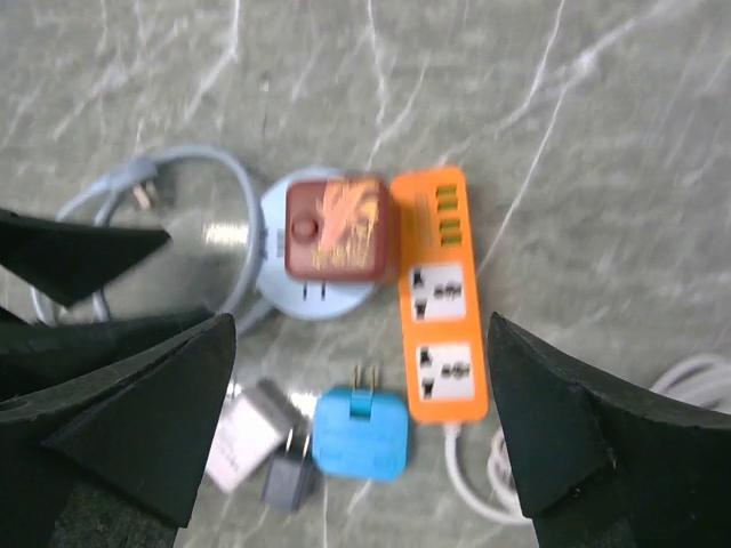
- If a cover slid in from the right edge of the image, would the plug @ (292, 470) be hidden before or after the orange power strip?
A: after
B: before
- A
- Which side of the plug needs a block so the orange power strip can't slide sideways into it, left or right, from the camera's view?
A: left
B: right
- B
